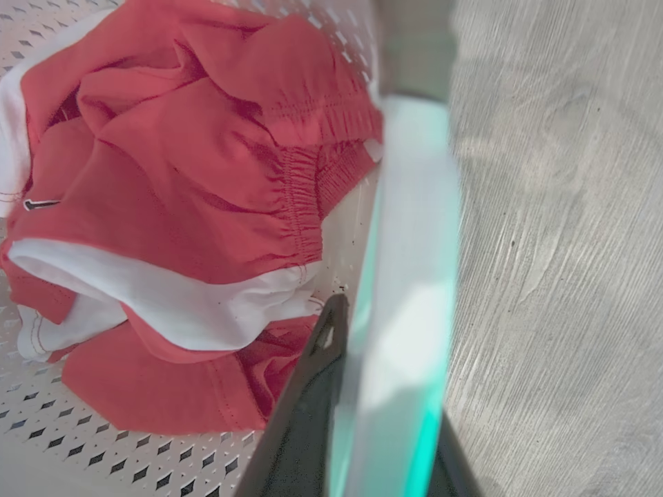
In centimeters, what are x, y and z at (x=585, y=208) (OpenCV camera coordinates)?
(19.2, -3.1, 24.4)

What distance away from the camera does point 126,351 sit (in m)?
0.177

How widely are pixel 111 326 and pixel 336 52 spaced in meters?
0.172

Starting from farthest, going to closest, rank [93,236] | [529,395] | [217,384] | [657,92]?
[529,395], [657,92], [217,384], [93,236]

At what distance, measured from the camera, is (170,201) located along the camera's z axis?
156 mm

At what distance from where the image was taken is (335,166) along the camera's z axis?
15.7 cm

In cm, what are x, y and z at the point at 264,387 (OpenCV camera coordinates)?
(-3.5, 7.3, 18.2)

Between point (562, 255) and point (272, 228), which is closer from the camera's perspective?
point (272, 228)

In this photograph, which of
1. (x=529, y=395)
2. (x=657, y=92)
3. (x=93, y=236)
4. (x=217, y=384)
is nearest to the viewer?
(x=93, y=236)

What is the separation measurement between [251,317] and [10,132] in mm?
154

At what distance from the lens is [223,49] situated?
5.75 inches

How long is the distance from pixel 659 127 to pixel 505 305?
0.170 meters

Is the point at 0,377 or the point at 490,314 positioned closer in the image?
the point at 0,377

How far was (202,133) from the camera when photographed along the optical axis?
0.148m

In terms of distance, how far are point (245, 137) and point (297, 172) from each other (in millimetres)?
26

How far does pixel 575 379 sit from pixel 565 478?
0.342 ft

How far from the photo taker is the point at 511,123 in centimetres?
24.3

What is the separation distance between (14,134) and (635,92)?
0.380m

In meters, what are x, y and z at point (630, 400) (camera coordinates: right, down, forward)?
(0.254, 0.130, 0.267)

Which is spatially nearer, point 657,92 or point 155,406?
point 155,406

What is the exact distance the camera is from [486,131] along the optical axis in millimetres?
248

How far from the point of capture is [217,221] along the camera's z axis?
0.515 feet

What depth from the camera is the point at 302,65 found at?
5.47 inches
